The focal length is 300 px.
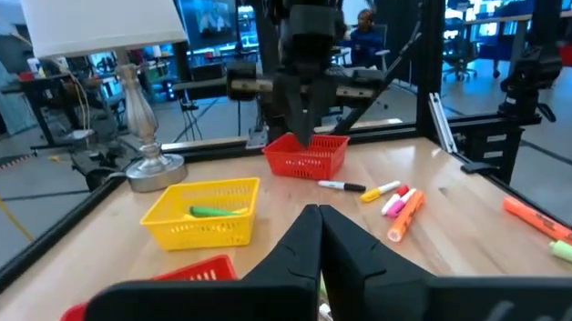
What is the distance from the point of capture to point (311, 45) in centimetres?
32.3

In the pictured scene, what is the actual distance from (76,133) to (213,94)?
3172mm

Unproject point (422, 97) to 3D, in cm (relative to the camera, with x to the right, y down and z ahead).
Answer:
(31.7, -14.6, 68.3)

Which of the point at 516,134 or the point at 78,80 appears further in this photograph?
the point at 78,80

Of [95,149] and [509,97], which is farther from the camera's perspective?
[95,149]

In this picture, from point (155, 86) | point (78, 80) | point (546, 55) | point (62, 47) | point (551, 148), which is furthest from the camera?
point (155, 86)

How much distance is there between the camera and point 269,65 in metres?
0.653

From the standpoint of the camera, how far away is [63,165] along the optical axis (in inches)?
127.45

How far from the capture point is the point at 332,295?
3.24 inches

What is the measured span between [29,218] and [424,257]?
2887 mm

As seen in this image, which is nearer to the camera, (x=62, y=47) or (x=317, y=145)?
(x=62, y=47)

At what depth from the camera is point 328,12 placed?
12.21 inches

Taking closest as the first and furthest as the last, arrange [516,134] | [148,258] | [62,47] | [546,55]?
[148,258], [62,47], [546,55], [516,134]

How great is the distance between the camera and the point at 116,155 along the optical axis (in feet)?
7.994

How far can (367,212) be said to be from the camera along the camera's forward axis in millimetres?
454

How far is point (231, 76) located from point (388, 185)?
1.050ft

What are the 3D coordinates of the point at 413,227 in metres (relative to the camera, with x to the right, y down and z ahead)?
(0.176, 0.094, 0.405)

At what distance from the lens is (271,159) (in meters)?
0.596

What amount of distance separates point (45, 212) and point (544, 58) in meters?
3.052

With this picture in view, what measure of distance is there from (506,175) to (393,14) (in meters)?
3.653

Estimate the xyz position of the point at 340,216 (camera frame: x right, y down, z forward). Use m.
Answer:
(0.017, 0.018, 0.092)

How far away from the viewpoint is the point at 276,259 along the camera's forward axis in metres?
0.065

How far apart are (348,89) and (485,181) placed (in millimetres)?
325
